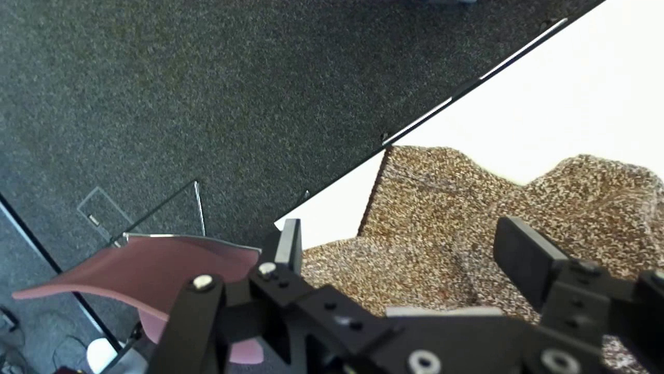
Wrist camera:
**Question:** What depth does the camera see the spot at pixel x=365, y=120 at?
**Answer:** 47.9 in

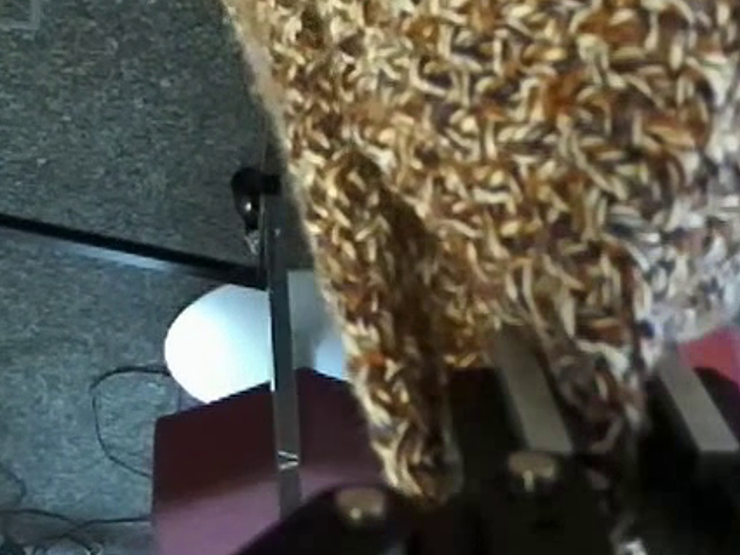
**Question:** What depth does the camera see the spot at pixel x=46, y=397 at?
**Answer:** 86.9 in

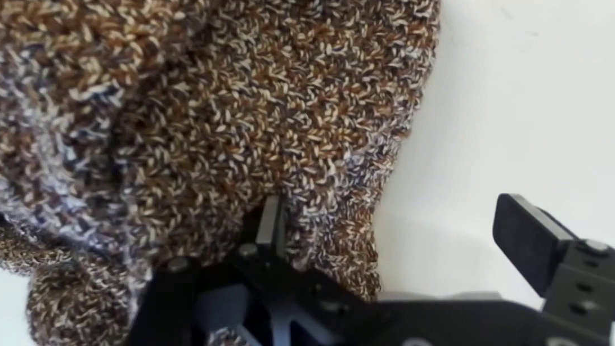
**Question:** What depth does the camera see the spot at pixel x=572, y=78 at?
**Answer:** 7.7 in

